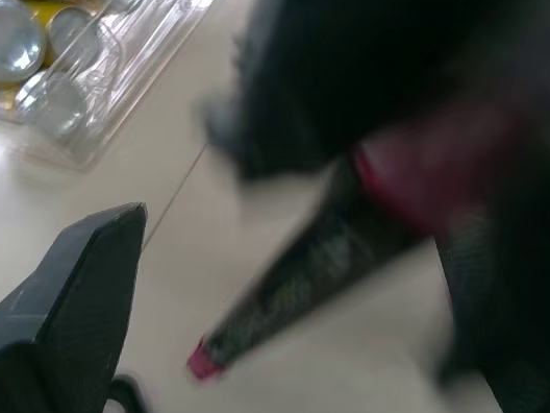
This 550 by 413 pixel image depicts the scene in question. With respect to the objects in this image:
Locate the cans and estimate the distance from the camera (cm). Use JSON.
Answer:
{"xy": [14, 27], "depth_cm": 27.1}

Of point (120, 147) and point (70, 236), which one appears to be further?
point (120, 147)

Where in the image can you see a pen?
[284,293]

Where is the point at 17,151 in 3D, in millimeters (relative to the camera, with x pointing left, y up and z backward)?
(258, 55, -396)

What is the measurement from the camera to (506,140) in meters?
0.08

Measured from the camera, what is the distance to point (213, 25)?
15.17 inches

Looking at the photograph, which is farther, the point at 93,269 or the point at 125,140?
the point at 125,140

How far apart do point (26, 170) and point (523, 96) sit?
411mm

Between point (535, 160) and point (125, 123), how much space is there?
0.33 m

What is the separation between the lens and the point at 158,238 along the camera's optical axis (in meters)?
0.28

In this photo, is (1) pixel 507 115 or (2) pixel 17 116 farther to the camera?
(2) pixel 17 116

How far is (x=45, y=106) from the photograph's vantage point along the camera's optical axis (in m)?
0.29

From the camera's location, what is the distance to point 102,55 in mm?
312

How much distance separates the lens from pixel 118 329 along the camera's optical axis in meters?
0.08

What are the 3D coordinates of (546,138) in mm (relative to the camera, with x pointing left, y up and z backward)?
(-46, 12, -72)

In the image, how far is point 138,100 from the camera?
349 mm

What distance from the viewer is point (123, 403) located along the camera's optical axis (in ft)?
0.72

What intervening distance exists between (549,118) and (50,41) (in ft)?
1.04
